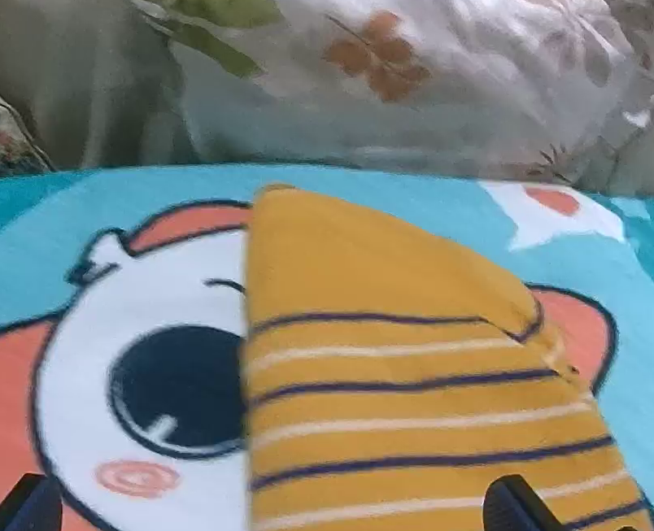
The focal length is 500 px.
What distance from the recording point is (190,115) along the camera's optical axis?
1.357 ft

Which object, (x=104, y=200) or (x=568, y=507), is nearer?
(x=568, y=507)

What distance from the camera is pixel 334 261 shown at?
304 mm

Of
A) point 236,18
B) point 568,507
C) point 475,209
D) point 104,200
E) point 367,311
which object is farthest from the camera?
point 475,209

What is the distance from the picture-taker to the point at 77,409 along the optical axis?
0.270m

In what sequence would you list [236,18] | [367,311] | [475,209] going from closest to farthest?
[367,311] → [236,18] → [475,209]

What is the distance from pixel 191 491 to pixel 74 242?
222 millimetres

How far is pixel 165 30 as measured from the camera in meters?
0.340

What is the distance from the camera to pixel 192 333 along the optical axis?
0.318m

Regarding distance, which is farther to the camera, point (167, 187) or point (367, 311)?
point (167, 187)

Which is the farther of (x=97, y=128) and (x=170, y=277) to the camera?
(x=97, y=128)

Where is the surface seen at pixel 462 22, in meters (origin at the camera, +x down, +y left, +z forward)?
(-0.191, -0.108, 0.349)

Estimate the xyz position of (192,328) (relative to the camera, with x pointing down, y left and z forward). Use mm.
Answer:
(41, 89, 321)

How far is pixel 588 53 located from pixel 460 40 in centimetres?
12.5

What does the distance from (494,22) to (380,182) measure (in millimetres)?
178

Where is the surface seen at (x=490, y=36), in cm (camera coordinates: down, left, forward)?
(-18.5, -13.3, 35.7)

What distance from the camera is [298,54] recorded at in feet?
1.170

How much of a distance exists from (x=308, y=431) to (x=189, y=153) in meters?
0.336

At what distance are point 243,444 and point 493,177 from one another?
1.166 ft

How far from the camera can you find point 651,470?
0.939 feet

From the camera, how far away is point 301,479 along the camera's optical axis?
204 mm

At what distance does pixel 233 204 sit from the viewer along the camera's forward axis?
407 mm

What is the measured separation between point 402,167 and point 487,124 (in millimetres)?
91
